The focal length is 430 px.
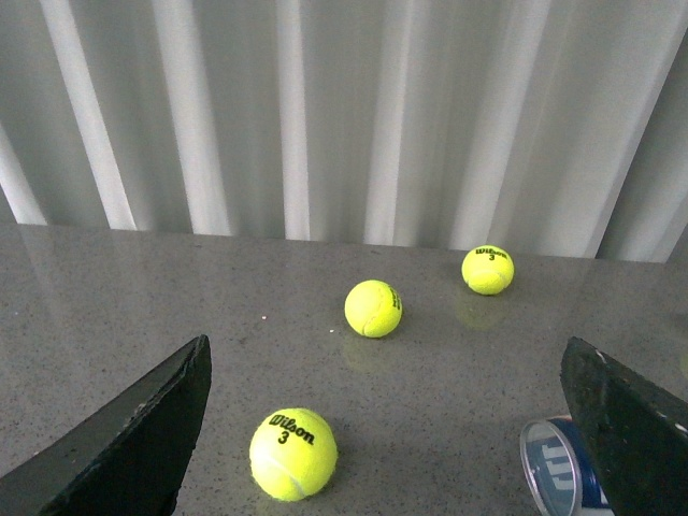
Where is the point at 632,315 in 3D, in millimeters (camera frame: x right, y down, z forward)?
(400, 71, 587)

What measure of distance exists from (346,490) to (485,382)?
0.645ft

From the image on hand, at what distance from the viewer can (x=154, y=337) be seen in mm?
494

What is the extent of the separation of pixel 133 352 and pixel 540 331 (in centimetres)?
48.7

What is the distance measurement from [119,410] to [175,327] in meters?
0.467

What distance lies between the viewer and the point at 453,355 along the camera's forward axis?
0.495 m

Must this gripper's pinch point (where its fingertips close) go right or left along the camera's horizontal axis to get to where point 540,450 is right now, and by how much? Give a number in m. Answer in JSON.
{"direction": "right", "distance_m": 0.148}

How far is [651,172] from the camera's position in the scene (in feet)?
2.111

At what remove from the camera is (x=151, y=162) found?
67.3cm

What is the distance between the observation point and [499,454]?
38.6 centimetres

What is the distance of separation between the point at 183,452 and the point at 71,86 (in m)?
0.664

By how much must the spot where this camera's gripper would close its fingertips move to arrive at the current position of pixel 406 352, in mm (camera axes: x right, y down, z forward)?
(64, 80, 394)

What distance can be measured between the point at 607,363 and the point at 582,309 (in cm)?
57.8

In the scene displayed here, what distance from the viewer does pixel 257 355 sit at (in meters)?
0.477

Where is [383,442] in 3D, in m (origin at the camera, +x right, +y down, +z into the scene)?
(0.036, 0.163, 0.390)

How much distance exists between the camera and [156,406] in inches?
2.94

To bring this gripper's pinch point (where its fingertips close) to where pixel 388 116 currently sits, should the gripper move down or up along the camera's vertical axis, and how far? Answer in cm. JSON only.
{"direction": "up", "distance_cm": 22.7}

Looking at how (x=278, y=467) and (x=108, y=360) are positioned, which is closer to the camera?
(x=278, y=467)

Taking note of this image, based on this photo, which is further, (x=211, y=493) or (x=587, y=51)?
(x=587, y=51)

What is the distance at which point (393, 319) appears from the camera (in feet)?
1.611

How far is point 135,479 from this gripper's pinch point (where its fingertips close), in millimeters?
55

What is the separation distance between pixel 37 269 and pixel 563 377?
0.692m

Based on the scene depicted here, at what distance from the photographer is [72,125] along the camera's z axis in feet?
2.073

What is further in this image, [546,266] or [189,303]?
[546,266]

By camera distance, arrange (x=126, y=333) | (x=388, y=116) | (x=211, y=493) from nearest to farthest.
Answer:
(x=211, y=493)
(x=126, y=333)
(x=388, y=116)

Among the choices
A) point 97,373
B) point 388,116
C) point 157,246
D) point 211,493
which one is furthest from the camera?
point 157,246

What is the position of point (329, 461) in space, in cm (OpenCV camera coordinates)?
(-1.1, 15.2, 32.9)
